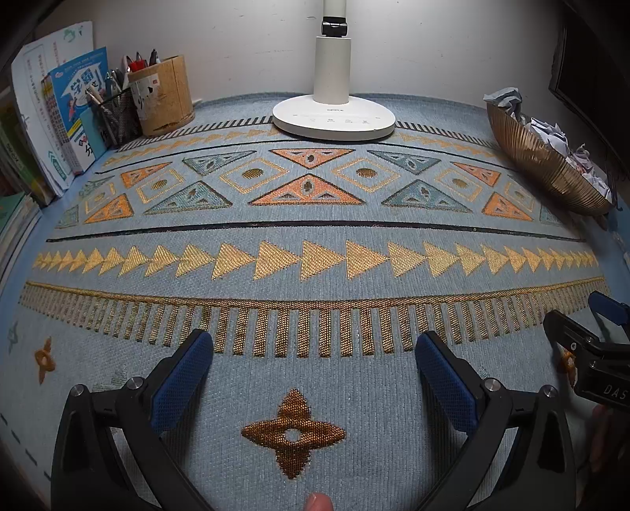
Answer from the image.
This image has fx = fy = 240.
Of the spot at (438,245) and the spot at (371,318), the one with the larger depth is the spot at (438,245).
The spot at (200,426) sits 80 millimetres from the camera.
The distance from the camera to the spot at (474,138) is 290 millimetres.
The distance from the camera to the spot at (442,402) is 72 millimetres.
